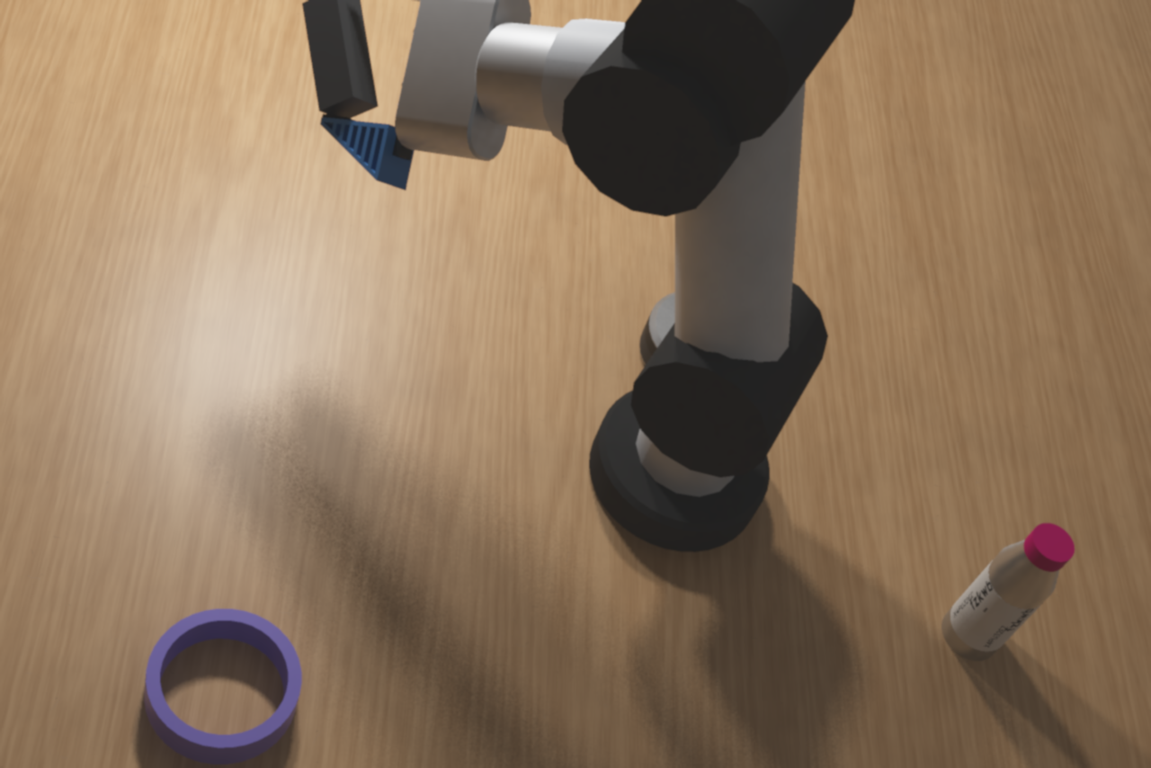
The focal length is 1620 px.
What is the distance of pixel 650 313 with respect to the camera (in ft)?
4.065

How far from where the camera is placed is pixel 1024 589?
1.082m

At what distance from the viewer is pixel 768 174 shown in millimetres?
929

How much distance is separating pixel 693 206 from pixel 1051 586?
1.267ft

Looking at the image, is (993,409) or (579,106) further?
(993,409)

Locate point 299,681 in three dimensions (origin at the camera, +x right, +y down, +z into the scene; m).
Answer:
(-0.168, 0.181, 0.990)

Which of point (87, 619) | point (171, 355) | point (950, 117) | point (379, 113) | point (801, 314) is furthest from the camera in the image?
point (950, 117)

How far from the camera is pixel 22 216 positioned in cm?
117.9

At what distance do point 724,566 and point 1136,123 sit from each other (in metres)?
0.731

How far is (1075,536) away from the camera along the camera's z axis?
1.248 m

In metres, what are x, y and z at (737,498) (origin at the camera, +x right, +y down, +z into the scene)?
(0.114, 0.081, 1.144)

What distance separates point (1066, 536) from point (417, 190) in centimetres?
56.2

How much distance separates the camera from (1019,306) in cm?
138.8

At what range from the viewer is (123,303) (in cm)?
115.5

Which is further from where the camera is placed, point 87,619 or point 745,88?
point 87,619

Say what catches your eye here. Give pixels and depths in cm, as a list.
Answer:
- block [340, 57]: 104.4 cm

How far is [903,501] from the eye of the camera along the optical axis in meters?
1.226

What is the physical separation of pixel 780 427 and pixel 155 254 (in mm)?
477
